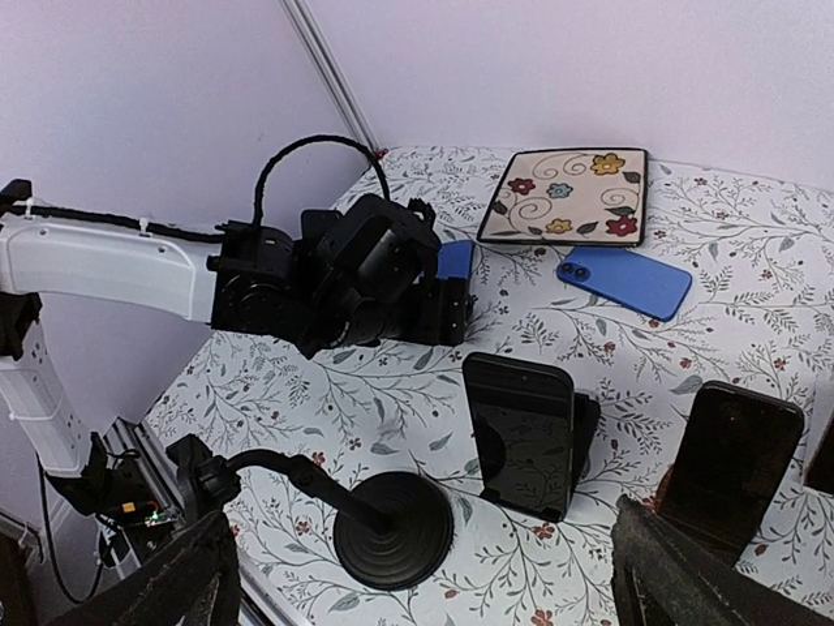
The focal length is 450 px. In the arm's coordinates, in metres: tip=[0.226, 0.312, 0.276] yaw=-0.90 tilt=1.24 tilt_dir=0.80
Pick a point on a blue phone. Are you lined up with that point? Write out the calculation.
Blue phone: pixel (647, 286)
Going straight down, the gripper lands at: (555, 612)
Offset right in the picture ≈ 0.157 m
Offset up in the picture ≈ 0.284 m
Picture right, in the arm's axes = (cos(yaw), sin(yaw)) = (cos(-0.90), sin(-0.90)) = (0.622, -0.783)
Picture up, in the arm's axes = (-sin(yaw), cos(yaw)) = (0.783, 0.622)
Move = offset right × picture right + offset up × picture up = 0.157 × (0.622, -0.783) + 0.284 × (0.783, 0.622) = (0.320, 0.054) m
Goal = tip + move = (0.226, 0.312) + (0.320, 0.054) = (0.546, 0.366) m
Distance to move = √(0.320² + 0.054²) = 0.325 m
Lined up (within 0.02 m)? 0.325 ≥ 0.02, so no
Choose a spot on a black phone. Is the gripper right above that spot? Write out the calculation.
Black phone: pixel (519, 398)
Going straight down, the gripper lands at: (555, 612)
Offset right in the picture ≈ 0.012 m, ignoring height (the point only appears left of the landing spot because of the viewpoint)
Offset up in the picture ≈ 0.115 m
Picture right, in the arm's axes = (cos(yaw), sin(yaw)) = (cos(-0.90), sin(-0.90)) = (0.622, -0.783)
Picture up, in the arm's axes = (-sin(yaw), cos(yaw)) = (0.783, 0.622)
Move = offset right × picture right + offset up × picture up = 0.012 × (0.622, -0.783) + 0.115 × (0.783, 0.622) = (0.098, 0.062) m
Goal = tip + move = (0.226, 0.312) + (0.098, 0.062) = (0.324, 0.374) m
Distance to move = √(0.098² + 0.062²) = 0.116 m
Lined up (within 0.02 m)? 0.116 ≥ 0.02, so no
